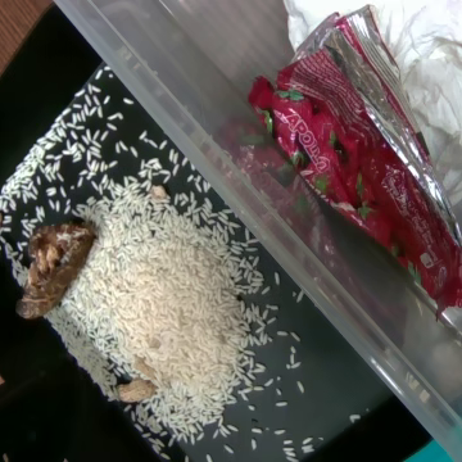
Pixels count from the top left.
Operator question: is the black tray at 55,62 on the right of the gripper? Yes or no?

no

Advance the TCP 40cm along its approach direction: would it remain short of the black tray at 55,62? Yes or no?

no

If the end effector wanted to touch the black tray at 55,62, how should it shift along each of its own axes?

12.5cm to the left, 5.6cm up, 17.3cm forward

